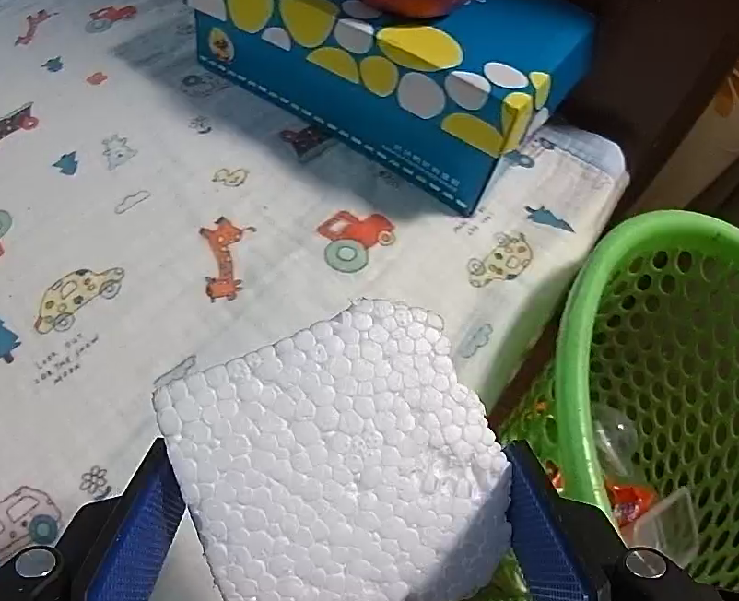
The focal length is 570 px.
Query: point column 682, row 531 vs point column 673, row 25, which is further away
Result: Point column 682, row 531, I'd say.
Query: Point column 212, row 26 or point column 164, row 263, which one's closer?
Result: Point column 164, row 263 is the nearer one.
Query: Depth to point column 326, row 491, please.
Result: Roughly 10.3 cm.
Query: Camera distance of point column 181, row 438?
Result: It's 10.4 cm away.
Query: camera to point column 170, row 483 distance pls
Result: Estimated at 10.5 cm.
